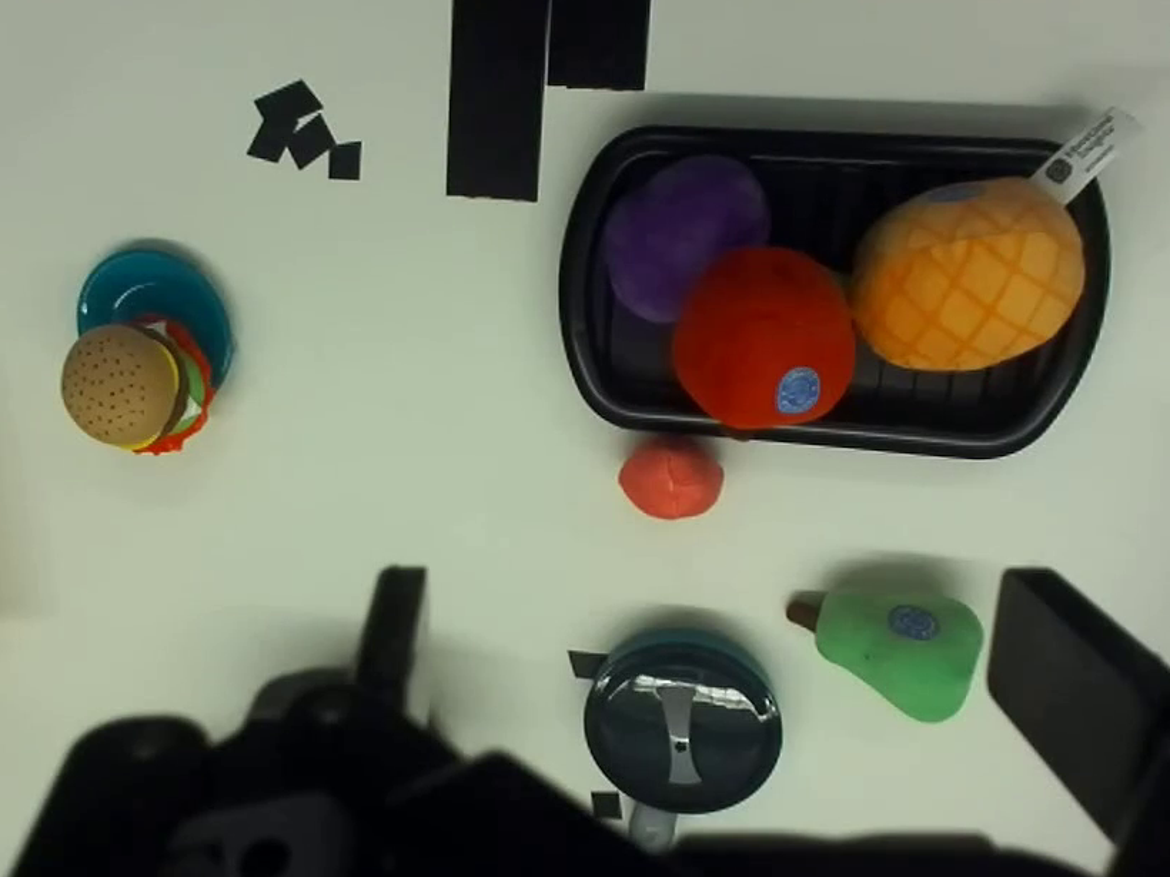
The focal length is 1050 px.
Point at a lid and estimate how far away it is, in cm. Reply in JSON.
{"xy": [685, 729], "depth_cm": 59.9}
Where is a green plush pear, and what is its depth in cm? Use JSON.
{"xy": [901, 640], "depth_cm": 53.3}
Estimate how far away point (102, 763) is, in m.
0.105
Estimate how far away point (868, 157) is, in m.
0.499
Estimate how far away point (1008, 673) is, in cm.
15.5
